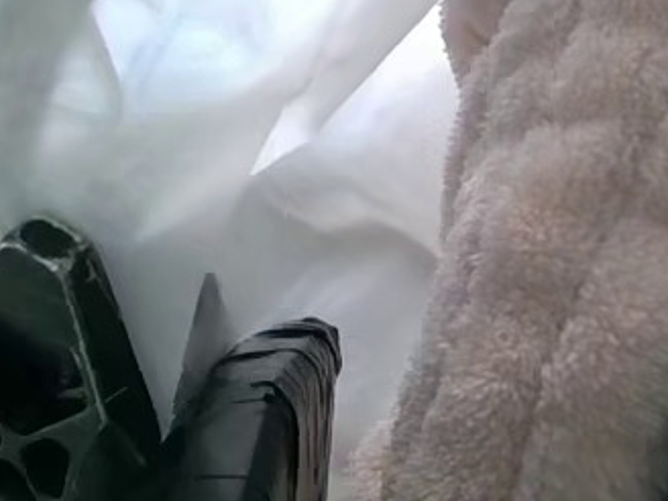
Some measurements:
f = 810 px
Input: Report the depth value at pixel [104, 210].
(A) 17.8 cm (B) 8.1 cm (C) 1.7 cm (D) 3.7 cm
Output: (B) 8.1 cm
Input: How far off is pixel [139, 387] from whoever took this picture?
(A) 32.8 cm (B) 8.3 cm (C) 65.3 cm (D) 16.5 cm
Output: (B) 8.3 cm
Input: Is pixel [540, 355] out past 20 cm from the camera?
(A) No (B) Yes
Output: (A) No
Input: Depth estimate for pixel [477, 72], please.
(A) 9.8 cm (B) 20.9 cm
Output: (A) 9.8 cm
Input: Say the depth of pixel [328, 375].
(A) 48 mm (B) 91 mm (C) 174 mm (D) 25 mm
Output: (B) 91 mm
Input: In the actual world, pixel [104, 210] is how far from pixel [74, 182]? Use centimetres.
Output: 0.4 cm.
